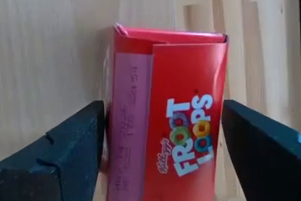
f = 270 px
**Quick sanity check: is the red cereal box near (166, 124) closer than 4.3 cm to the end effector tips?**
yes

